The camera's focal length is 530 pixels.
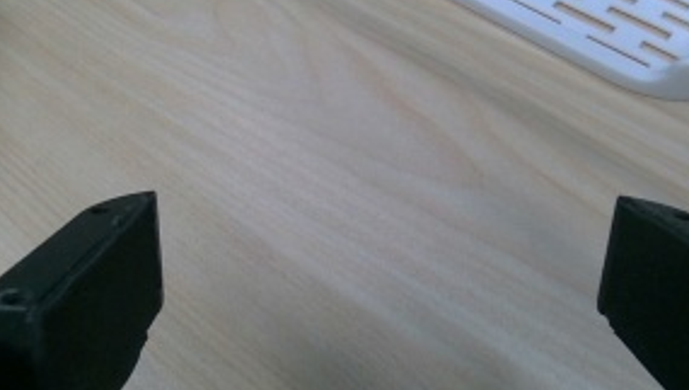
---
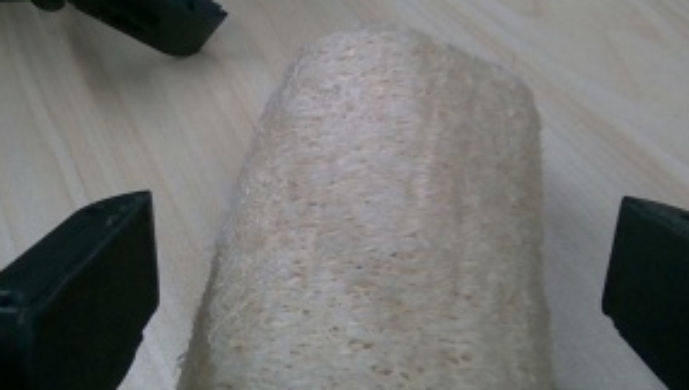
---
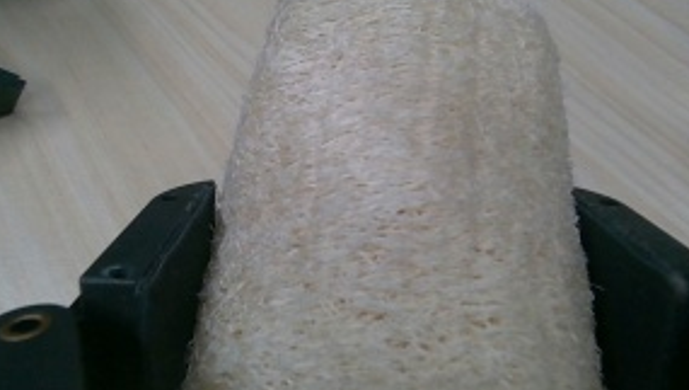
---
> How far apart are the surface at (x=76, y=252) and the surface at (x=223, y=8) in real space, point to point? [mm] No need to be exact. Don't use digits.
One hundred twenty millimetres
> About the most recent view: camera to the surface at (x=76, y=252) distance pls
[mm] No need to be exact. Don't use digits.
One hundred seventy-two millimetres
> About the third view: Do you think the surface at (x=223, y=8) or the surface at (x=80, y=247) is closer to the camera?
The surface at (x=80, y=247)
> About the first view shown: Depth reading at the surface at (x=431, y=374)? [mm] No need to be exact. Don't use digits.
One hundred thirty millimetres
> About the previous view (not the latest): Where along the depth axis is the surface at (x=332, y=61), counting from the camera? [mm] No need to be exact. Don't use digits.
Ninety-two millimetres
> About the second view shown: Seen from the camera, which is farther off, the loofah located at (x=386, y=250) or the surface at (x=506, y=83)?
The surface at (x=506, y=83)
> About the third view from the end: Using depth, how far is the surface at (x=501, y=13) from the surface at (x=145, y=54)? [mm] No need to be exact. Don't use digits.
One hundred twenty-four millimetres
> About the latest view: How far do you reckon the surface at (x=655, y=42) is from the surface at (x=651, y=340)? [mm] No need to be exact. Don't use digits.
One hundred seventy-eight millimetres
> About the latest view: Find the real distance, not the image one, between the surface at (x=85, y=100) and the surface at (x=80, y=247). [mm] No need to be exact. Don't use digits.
Sixty-five millimetres
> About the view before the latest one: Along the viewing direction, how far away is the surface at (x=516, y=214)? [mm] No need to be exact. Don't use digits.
Eighty-eight millimetres
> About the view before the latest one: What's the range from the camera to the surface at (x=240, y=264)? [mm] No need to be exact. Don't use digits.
Eighty-four millimetres
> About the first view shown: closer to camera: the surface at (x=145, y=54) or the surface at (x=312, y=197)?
The surface at (x=312, y=197)
